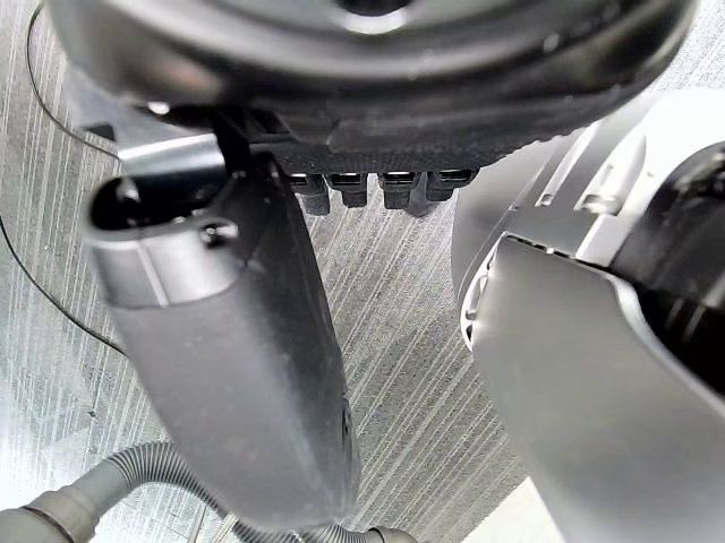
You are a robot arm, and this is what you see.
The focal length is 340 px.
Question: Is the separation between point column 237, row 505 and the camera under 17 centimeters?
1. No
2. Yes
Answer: 2.

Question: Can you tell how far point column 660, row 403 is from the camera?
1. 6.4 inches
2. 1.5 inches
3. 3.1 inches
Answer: 3.

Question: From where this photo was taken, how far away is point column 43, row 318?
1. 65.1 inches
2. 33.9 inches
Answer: 2.

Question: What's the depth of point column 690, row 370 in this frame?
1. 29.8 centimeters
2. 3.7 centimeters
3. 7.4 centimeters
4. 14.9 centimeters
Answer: 3.

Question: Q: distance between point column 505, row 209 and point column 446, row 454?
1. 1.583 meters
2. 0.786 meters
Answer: 2.

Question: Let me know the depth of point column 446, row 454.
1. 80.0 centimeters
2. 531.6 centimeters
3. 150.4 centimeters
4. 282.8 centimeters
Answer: 1.

